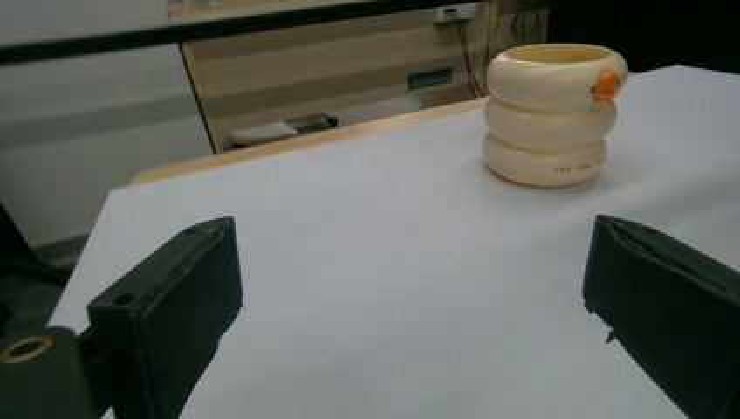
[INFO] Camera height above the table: 0.167m.
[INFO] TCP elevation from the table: 0.099m.
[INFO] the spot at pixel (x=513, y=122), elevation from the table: 0.055m.
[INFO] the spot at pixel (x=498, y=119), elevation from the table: 0.054m.
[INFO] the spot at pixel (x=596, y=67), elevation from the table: 0.096m.
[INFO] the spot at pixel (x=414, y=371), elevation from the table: 0.000m.
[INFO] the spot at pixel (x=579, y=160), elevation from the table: 0.027m.
